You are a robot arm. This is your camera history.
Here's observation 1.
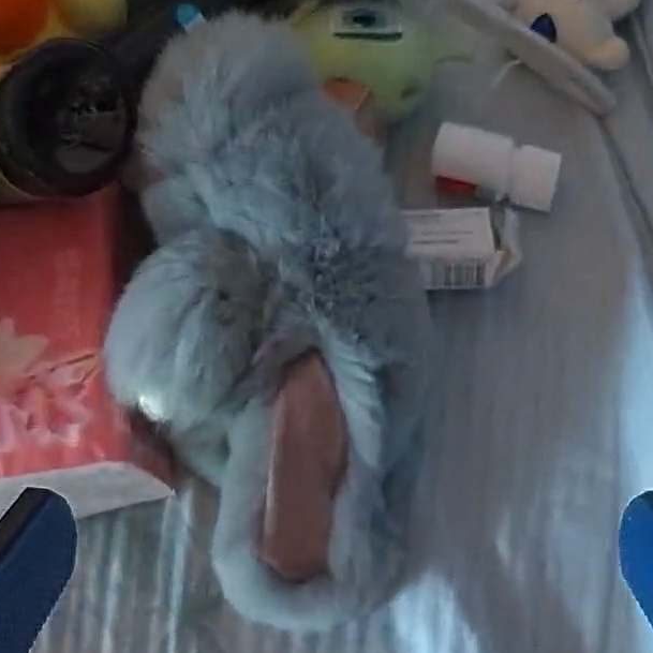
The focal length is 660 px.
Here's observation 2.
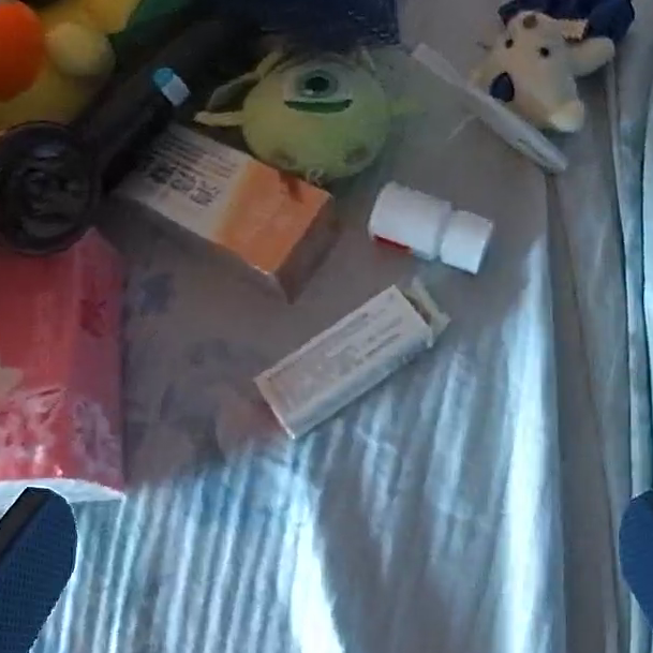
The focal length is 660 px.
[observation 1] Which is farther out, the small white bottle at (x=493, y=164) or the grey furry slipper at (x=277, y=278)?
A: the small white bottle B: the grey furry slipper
A
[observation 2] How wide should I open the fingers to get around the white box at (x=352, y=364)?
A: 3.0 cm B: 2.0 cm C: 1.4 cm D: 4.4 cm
A
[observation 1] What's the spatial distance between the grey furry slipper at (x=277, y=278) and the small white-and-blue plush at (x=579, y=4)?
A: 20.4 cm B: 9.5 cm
A
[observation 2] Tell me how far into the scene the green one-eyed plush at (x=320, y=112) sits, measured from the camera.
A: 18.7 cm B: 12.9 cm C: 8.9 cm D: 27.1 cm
D
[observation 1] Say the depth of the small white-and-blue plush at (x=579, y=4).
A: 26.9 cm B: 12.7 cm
A
